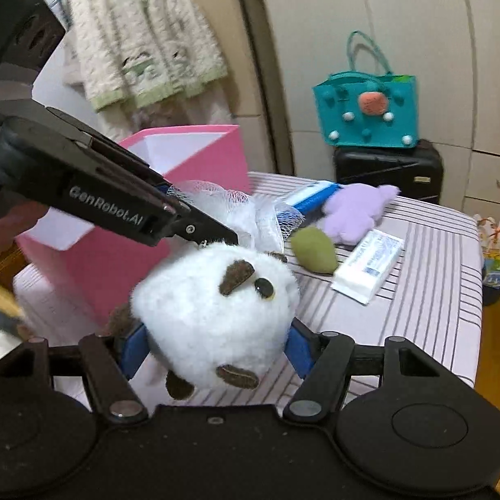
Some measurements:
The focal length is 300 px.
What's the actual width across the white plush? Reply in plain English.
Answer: Around 0.073 m, I'd say.
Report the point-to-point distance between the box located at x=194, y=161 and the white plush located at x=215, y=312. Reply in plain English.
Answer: Best guess: 0.230 m.
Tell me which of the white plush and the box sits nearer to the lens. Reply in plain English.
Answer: The white plush is nearer the lens.
